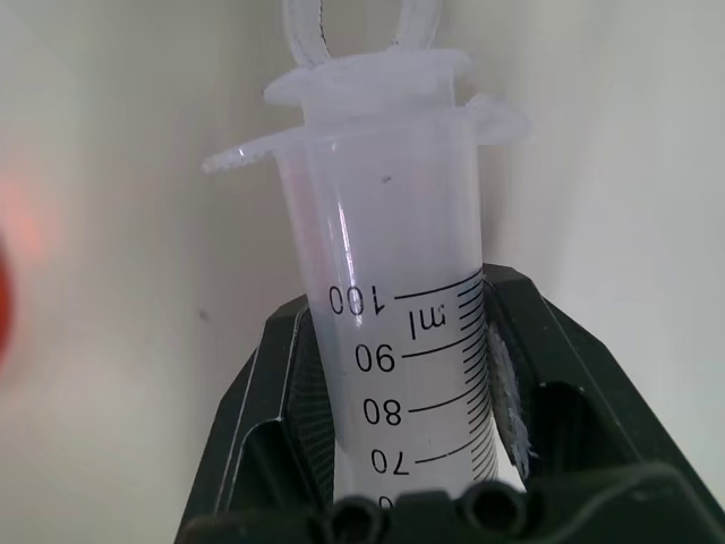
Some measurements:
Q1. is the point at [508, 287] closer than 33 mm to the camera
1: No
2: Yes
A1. 1

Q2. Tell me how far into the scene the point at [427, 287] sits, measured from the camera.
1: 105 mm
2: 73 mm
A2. 2

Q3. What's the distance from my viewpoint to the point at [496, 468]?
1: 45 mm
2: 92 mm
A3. 2

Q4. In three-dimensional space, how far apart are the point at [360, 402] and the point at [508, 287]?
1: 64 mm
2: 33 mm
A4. 2

